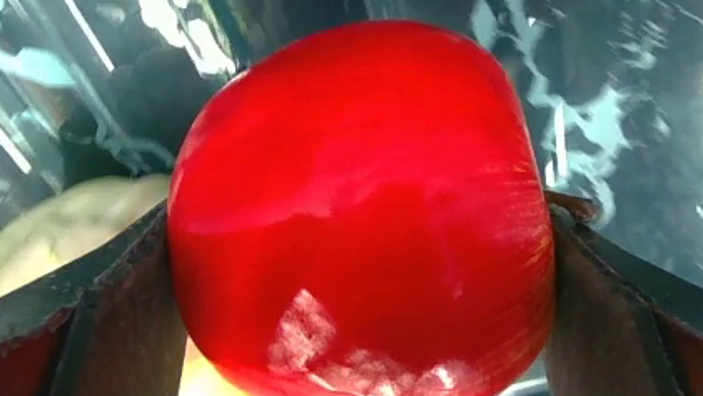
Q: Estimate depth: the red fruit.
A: The red fruit sits 0.104 meters from the camera.
